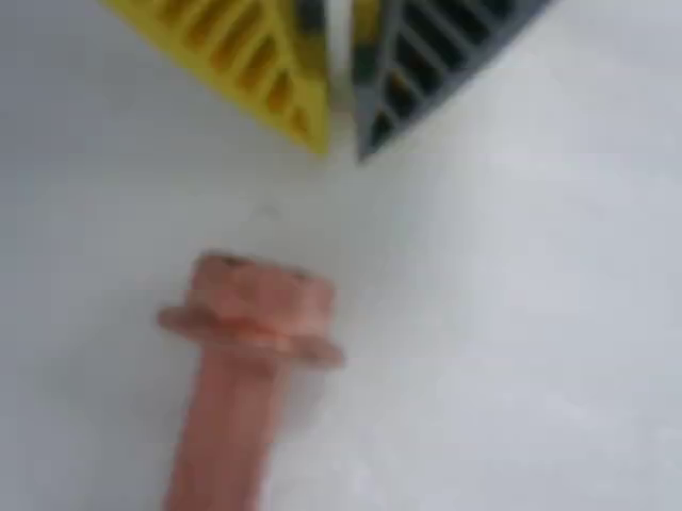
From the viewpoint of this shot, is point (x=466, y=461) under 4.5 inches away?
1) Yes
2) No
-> 2
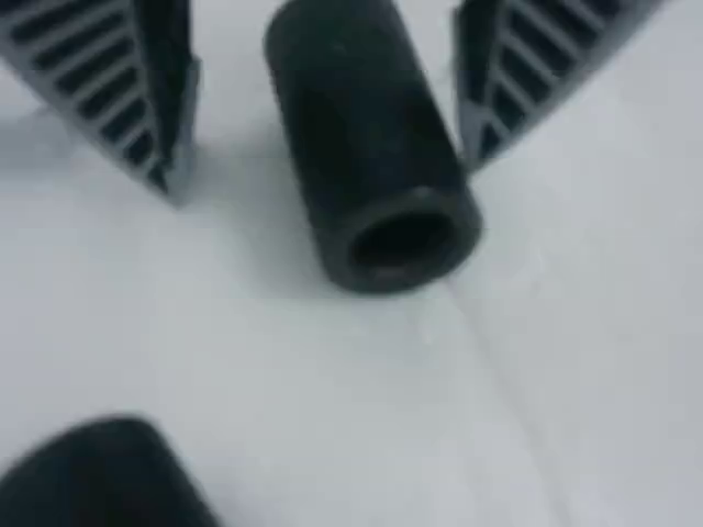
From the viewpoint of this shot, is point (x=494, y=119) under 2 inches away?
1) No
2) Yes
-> 1
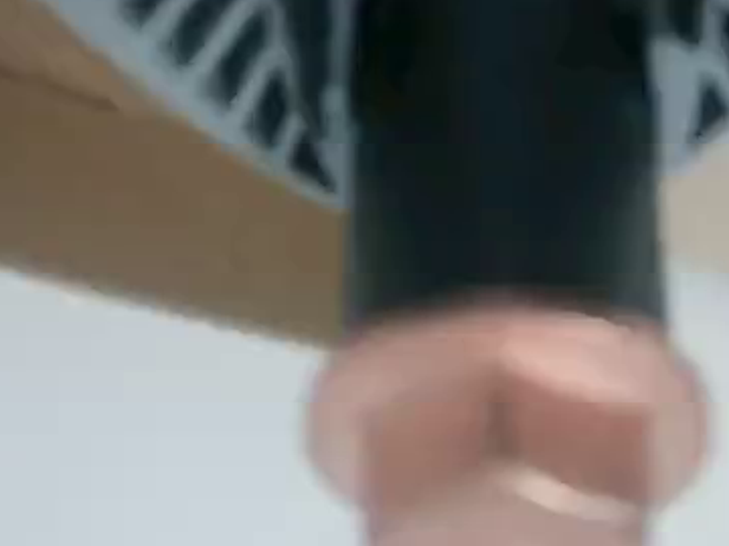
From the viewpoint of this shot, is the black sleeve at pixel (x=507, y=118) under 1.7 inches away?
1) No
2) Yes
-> 1
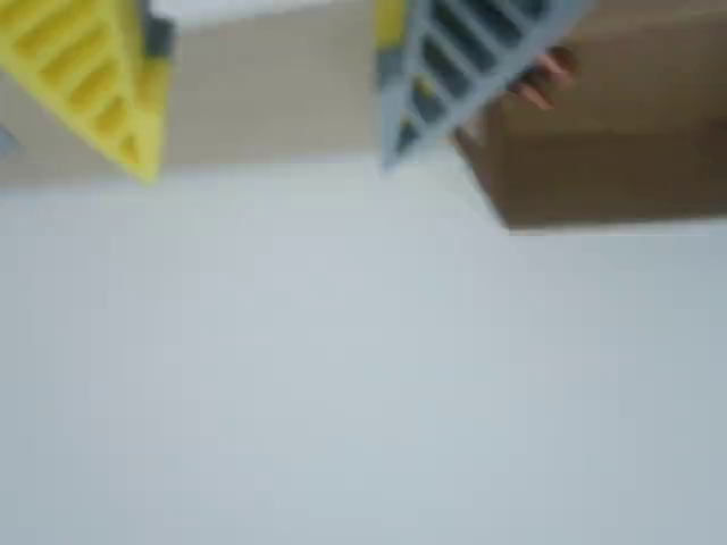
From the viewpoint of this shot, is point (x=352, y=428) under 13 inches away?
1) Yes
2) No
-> 2
